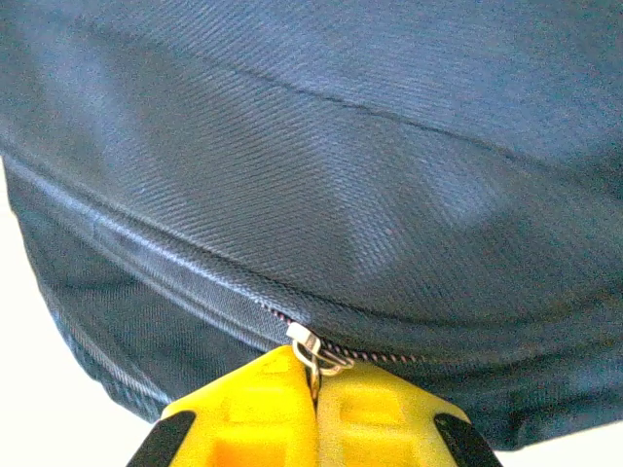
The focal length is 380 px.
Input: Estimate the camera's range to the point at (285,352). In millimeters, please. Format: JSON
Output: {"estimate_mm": 88}
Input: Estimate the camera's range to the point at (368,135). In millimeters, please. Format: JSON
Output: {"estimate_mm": 76}
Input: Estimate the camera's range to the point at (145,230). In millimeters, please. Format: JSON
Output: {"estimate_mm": 102}
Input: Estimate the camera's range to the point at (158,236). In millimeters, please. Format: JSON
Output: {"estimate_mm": 100}
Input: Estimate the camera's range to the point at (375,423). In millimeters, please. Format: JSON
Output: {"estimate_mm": 62}
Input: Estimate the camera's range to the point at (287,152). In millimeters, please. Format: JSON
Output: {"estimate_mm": 82}
